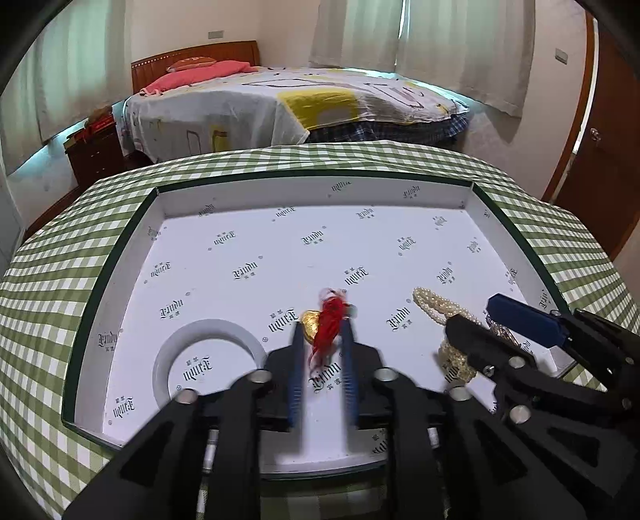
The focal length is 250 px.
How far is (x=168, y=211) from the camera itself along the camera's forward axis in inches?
7.94

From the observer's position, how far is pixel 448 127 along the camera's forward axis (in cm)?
104.8

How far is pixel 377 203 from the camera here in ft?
0.752

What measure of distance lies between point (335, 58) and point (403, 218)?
1.965 metres

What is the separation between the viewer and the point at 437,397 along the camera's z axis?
0.225 ft

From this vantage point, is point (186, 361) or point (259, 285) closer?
point (186, 361)

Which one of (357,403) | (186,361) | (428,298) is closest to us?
(357,403)

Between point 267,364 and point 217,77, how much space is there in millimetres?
2083

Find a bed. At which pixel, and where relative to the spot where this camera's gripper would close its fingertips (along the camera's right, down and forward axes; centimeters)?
[279, 107], offset (-7.8, -32.1, 23.7)

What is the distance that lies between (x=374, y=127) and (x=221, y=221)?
551 millimetres

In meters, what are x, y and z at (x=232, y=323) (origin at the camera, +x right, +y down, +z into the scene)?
(-0.052, 0.032, 0.131)

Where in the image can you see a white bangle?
(208, 360)

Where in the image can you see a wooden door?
(591,140)

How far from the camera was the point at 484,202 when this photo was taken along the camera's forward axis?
0.687 ft

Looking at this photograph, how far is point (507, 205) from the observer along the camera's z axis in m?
0.271

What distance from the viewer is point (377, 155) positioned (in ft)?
1.206

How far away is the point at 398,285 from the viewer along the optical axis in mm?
165

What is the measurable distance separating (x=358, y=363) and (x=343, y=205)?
6.55 inches

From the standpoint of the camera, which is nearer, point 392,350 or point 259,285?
point 392,350

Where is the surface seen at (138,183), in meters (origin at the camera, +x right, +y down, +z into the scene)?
(-0.260, -0.118, 0.257)
